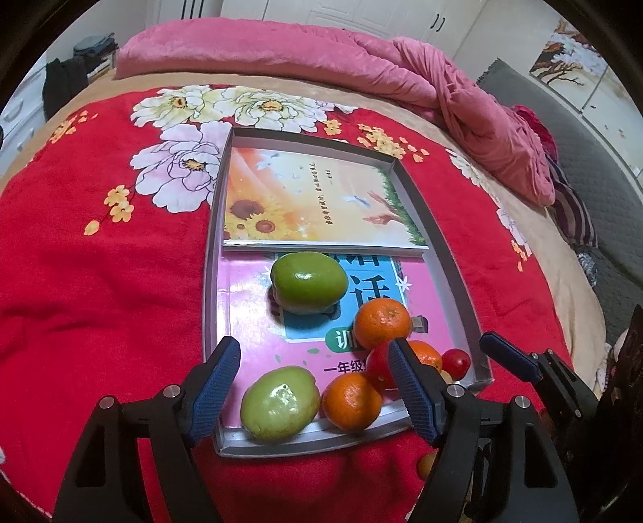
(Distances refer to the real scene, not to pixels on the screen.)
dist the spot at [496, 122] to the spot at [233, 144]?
0.628 m.
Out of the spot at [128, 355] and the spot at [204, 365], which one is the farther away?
The spot at [128, 355].
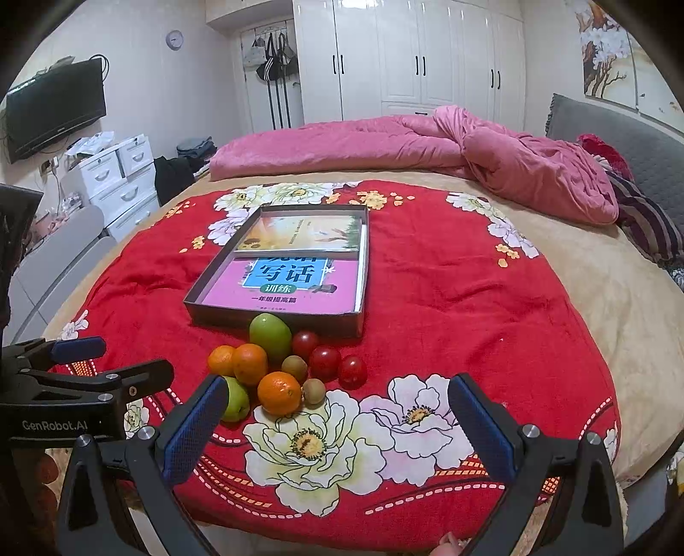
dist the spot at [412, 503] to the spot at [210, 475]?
0.183 m.
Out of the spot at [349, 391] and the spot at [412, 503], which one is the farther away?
The spot at [349, 391].
